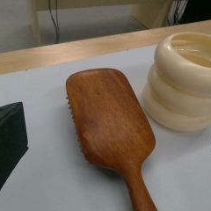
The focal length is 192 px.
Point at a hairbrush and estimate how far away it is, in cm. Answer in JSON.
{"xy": [111, 123], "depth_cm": 20.6}
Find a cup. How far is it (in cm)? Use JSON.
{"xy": [195, 79], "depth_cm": 19.5}
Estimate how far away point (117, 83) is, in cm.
24.2
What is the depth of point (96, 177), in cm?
21.0
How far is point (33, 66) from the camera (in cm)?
36.5
